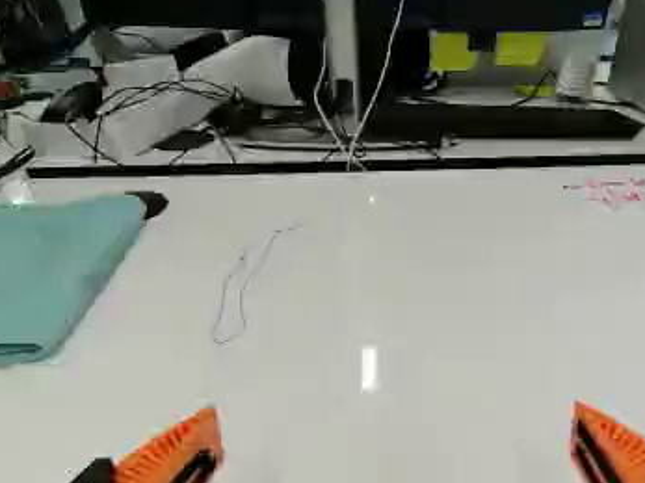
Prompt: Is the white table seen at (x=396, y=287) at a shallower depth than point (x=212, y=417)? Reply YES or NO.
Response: NO

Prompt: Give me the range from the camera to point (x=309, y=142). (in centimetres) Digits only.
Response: 70.7

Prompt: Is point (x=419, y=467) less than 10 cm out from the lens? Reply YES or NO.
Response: NO

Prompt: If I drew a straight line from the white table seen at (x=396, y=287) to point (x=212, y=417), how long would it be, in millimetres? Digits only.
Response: 253

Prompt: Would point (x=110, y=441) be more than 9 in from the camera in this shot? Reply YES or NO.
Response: YES

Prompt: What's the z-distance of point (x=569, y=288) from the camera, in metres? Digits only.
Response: 0.373

